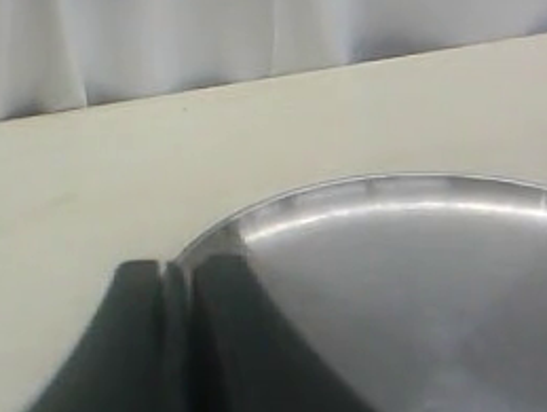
Give a pixel on a metal plate, and its distance along the optical axis in m. -> (x=520, y=343), 0.443 m
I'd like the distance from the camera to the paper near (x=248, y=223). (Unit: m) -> Not visible.
Length of the straight line joining pixel (x=167, y=347) and pixel (x=311, y=184) in m? -> About 0.470 m.
